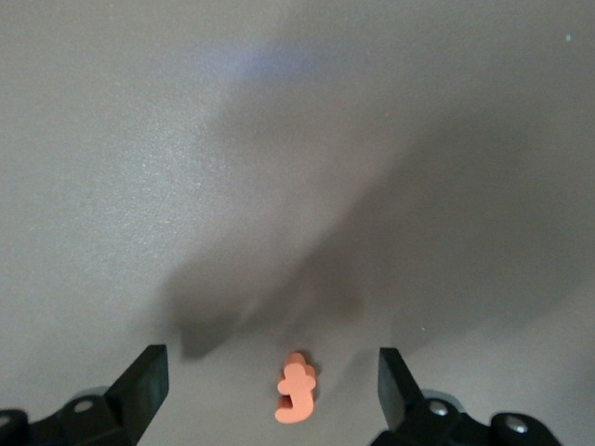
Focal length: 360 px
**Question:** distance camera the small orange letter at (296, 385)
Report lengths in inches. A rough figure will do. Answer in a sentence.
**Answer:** The camera is 6 inches from the small orange letter at (296, 385).

